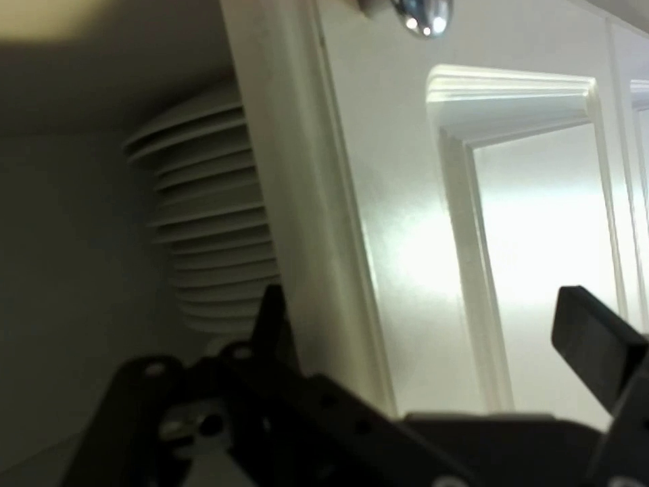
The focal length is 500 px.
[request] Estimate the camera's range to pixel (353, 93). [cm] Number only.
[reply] 12.5
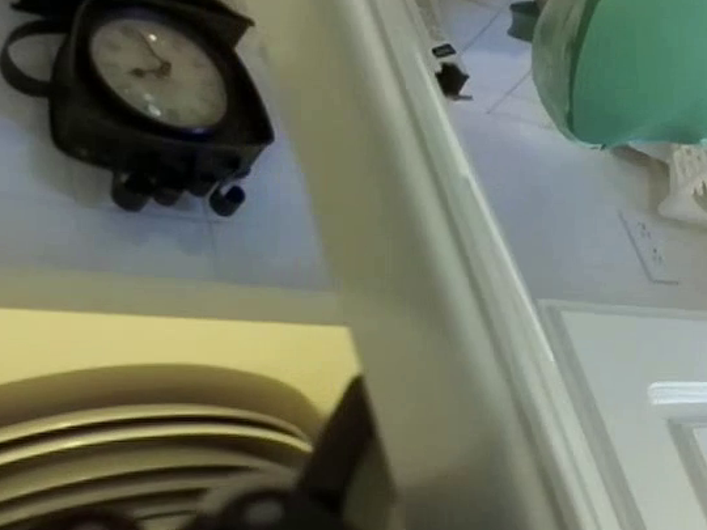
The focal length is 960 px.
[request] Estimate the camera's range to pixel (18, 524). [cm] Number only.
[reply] 41.0
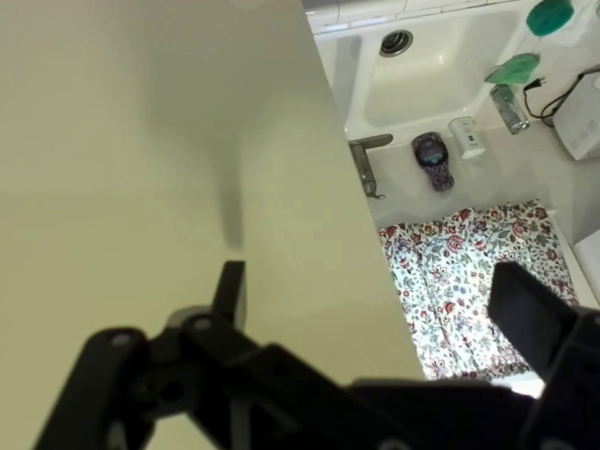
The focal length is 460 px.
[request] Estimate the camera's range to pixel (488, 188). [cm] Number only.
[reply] 179.5
